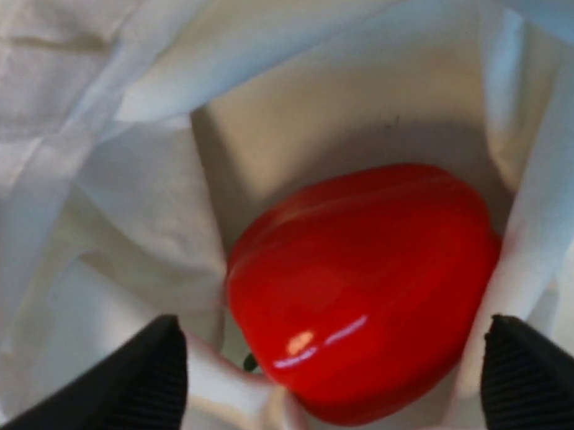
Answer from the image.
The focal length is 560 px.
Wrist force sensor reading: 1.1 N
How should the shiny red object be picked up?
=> Gently, keeping clear of the fabric
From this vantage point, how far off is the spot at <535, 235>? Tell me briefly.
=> Roughly 150 mm from the viewpoint.
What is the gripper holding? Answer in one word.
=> Nothing
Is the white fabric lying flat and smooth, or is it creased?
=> Creased, with loose folds
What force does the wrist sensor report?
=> 1.1 N
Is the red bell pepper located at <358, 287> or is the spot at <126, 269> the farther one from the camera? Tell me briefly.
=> The spot at <126, 269> is deeper.
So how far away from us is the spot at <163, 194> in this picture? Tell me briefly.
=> Somewhere near 179 mm.
